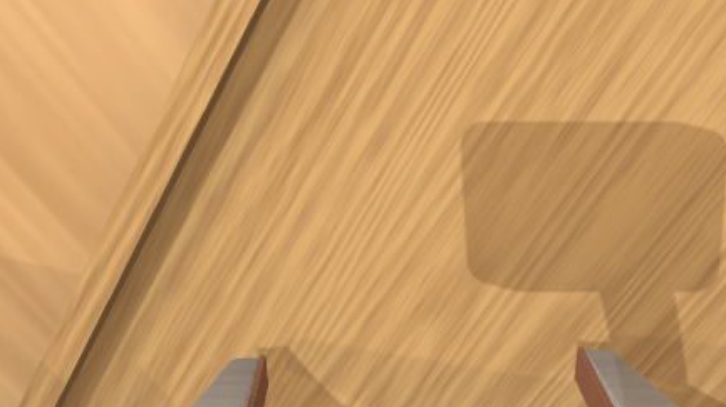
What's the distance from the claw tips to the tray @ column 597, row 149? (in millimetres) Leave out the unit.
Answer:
57
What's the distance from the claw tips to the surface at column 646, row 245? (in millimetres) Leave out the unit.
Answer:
53
